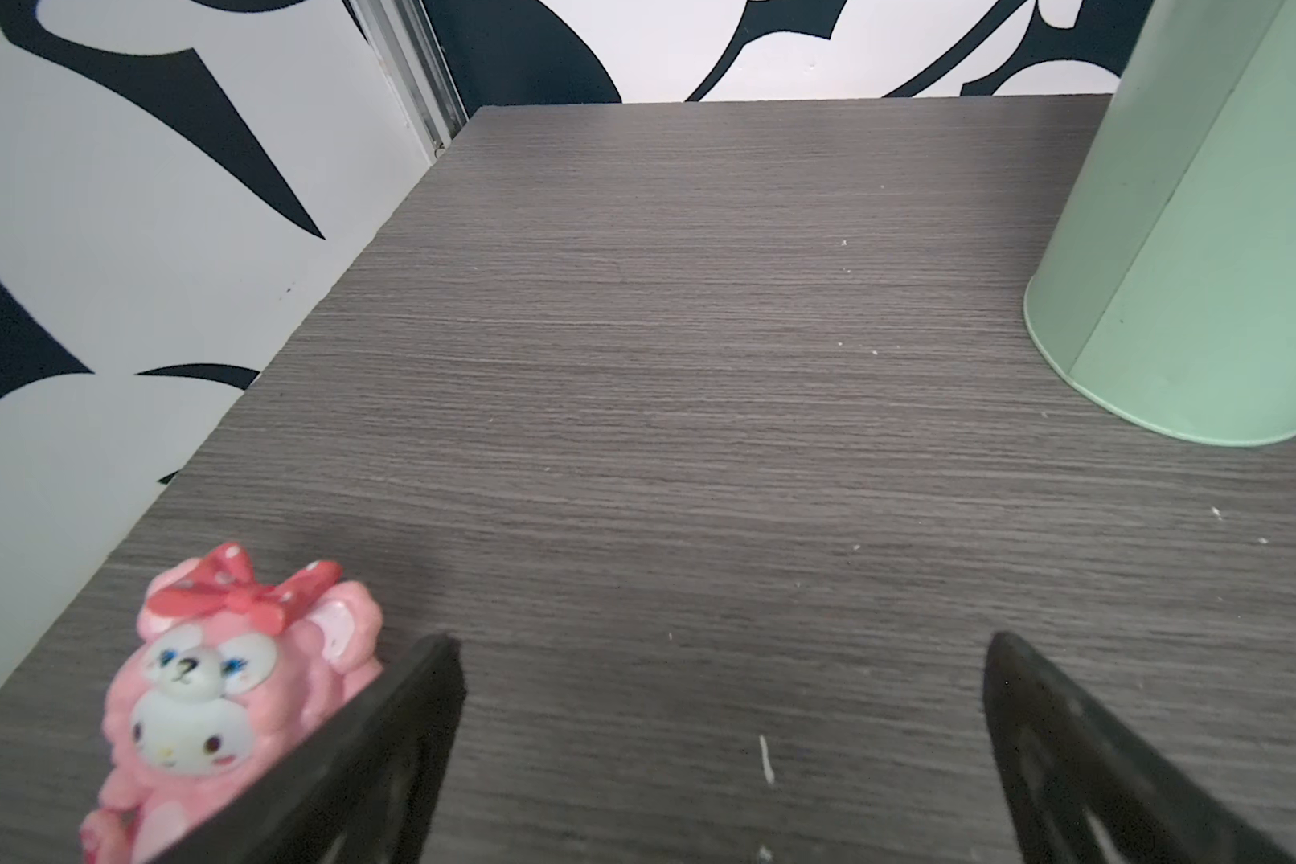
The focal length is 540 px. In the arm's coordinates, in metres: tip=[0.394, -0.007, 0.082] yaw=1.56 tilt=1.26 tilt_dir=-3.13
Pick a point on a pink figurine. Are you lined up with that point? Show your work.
Pink figurine: at (215, 700)
Going straight down, the gripper lands at: (724, 754)
Offset right in the image ≈ -0.117 m
Offset up in the image ≈ 0.006 m
Image right, in the arm's axes = (cos(yaw), sin(yaw)) = (cos(1.56), sin(1.56)) = (0.011, 1.000)
Image up, in the arm's axes = (-sin(yaw), cos(yaw)) = (-1.000, 0.011)
Move = offset right × image right + offset up × image up = -0.117 × (0.011, 1.000) + 0.006 × (-1.000, 0.011) = (-0.007, -0.117) m
Target = tip + move = (0.394, -0.007) + (-0.007, -0.117) = (0.387, -0.124) m
Distance to move = √((-0.007)² + (-0.117)²) = 0.117 m
Lined up (within 0.02 m)? 0.117 ≥ 0.02, so no
